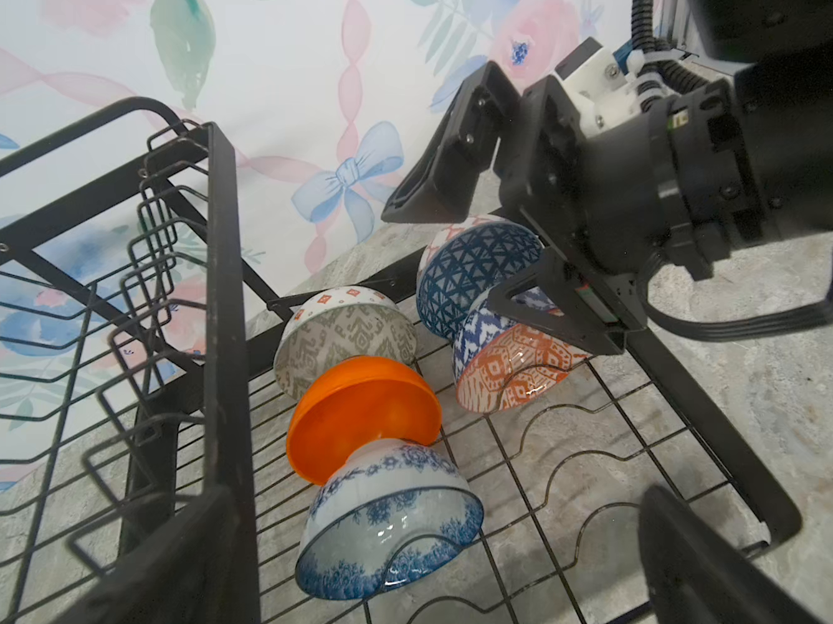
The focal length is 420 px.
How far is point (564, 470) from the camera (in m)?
0.32
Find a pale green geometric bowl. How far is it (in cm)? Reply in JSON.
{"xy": [344, 337], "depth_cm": 31.2}
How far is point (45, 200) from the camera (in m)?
0.36
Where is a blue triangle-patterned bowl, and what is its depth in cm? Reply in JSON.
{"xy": [478, 273], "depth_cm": 30.5}
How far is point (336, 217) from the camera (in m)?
0.51
